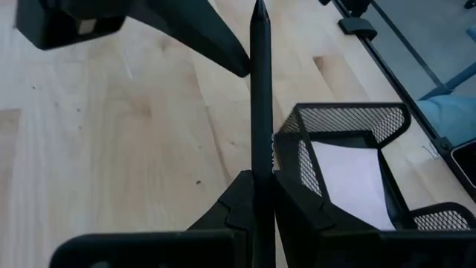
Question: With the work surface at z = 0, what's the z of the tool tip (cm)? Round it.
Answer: About 8 cm

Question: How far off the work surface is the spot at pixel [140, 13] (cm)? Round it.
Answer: About 11 cm

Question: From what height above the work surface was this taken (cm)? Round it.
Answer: About 18 cm

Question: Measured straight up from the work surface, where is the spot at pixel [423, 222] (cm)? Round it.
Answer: About 2 cm

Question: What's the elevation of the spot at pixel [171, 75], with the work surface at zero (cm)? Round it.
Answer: About 0 cm

